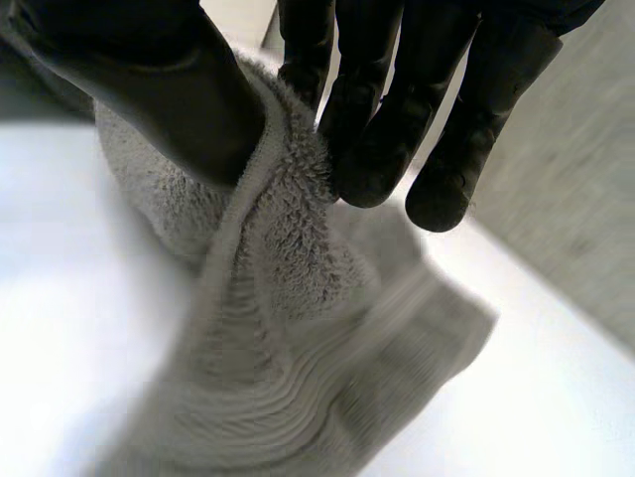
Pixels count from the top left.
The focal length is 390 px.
the spot at (109, 371) depth estimate = 24 cm.
the spot at (56, 382) z-depth = 22 cm.
the spot at (520, 450) camera distance = 31 cm.
